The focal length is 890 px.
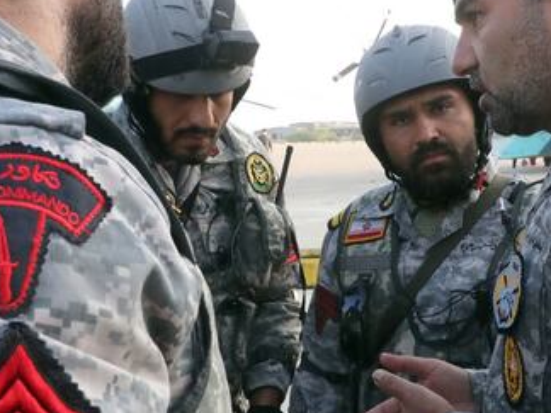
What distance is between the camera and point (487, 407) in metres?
1.99

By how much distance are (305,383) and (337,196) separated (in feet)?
79.3

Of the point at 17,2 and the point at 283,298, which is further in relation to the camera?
the point at 283,298

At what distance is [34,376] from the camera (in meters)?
0.74

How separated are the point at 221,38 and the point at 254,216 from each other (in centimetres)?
74

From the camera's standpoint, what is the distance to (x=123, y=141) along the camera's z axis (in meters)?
1.00

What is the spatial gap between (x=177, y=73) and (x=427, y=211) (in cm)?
112

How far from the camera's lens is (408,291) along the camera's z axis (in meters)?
2.90

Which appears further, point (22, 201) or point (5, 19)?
point (5, 19)

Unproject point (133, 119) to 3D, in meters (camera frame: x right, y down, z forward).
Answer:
(-0.57, -0.35, 3.64)

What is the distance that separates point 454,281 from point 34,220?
2.20 meters

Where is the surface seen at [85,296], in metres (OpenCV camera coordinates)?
(-0.16, 0.08, 0.79)

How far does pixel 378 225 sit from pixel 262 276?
69cm

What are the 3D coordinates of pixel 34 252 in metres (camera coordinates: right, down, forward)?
(-0.20, 0.04, 0.77)

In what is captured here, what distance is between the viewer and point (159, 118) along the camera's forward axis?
3549 millimetres

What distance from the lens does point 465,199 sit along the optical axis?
3.05 m

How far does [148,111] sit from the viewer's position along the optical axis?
357cm

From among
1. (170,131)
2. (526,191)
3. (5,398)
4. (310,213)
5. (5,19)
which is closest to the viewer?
(5,398)

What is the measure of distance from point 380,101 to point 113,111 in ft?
4.45

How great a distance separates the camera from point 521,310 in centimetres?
186

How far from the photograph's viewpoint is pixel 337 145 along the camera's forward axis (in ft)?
244

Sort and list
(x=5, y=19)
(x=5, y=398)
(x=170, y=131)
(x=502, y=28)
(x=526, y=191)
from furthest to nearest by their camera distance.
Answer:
(x=170, y=131) → (x=526, y=191) → (x=502, y=28) → (x=5, y=19) → (x=5, y=398)

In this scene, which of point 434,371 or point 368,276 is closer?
point 434,371
